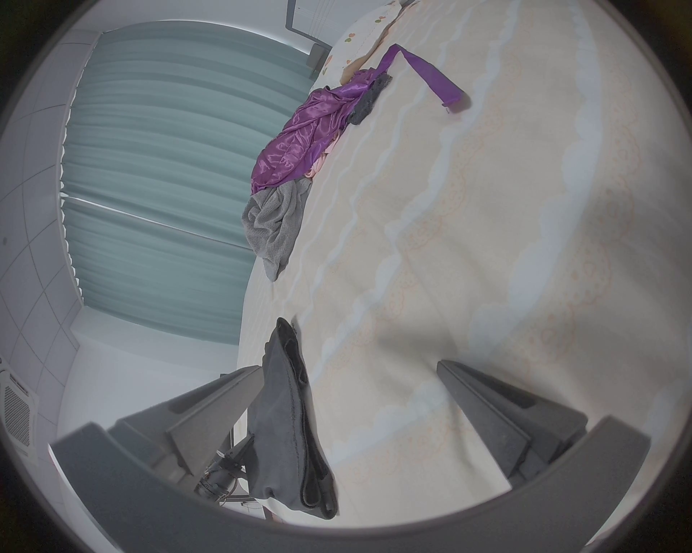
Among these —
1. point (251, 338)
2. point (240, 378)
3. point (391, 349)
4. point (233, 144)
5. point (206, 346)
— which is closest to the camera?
point (240, 378)

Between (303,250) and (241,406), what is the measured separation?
0.802ft

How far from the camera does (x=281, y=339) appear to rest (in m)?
0.221

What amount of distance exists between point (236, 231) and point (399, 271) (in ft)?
5.862

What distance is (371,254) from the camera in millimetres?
141

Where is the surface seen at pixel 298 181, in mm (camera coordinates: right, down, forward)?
(-105, -214, 384)

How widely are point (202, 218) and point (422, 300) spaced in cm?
186.5

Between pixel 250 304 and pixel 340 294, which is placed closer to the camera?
pixel 340 294

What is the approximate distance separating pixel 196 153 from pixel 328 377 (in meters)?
1.748

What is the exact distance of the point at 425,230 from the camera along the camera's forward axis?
10.2cm

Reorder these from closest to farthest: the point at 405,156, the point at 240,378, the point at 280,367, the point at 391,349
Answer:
the point at 240,378 < the point at 391,349 < the point at 405,156 < the point at 280,367

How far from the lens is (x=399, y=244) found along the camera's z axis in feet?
0.386

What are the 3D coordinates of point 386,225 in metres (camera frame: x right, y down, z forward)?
(0.030, -0.037, 0.133)

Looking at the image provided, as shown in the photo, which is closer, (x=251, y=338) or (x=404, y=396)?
(x=404, y=396)

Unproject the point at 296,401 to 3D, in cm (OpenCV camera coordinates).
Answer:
(-5.1, 12.9, 16.7)

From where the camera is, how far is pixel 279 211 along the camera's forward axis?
0.362 m

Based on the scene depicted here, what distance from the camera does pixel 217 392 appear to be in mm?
55

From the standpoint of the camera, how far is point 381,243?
0.437 feet

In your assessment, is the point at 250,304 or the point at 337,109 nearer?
the point at 337,109

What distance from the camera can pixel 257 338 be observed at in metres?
0.489

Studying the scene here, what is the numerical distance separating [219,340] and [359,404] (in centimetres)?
291.5

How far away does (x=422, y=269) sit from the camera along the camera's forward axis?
3.89 inches

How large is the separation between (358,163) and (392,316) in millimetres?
185
